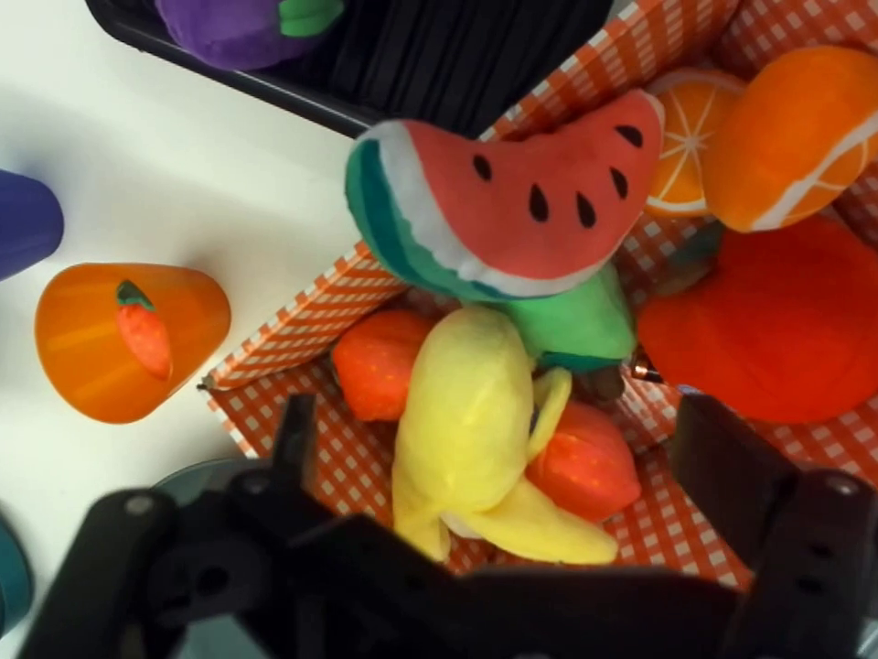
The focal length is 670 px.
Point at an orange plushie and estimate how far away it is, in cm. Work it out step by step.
Location: (799, 137)
Edges: (745, 87), (852, 184)
Apparent span = √((852 - 745)² + (184 - 87)²) = 144 px
Physical span ≈ 4.4 cm
Depth = focal length · physical span / apparent span = 670 · 4.4 / 144 = 20.5 cm
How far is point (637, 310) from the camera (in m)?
0.30
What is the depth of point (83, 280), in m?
0.33
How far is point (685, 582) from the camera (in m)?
0.09
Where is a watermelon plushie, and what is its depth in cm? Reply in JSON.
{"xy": [534, 196], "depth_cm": 18.8}
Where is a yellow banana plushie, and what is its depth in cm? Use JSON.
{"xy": [465, 415], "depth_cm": 25.4}
